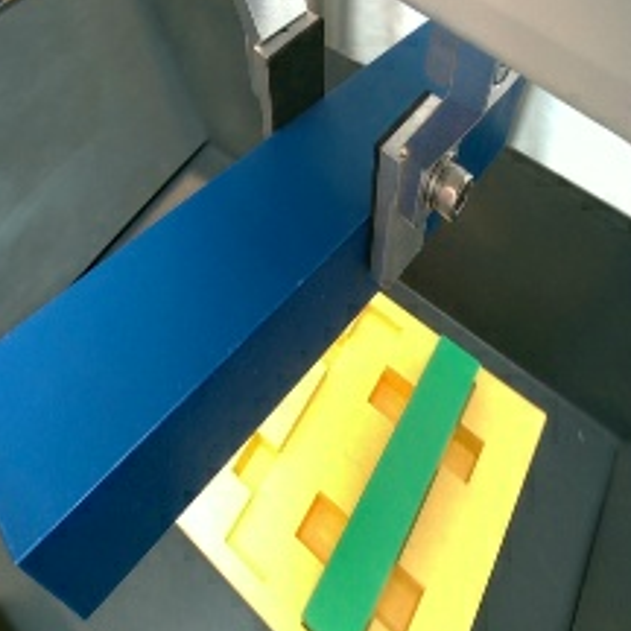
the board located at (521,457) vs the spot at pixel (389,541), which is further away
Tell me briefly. The farther one is the board located at (521,457).
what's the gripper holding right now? a long blue bar
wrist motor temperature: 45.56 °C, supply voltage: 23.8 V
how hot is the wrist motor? 45.56 °C
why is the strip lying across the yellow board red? it's not red, it's green
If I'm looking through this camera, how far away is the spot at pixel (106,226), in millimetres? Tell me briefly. The depth is 520 millimeters.
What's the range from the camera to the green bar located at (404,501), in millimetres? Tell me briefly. Roughly 329 millimeters from the viewpoint.
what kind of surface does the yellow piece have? it's mostly flat with shallow rectangular recesses cut into it.
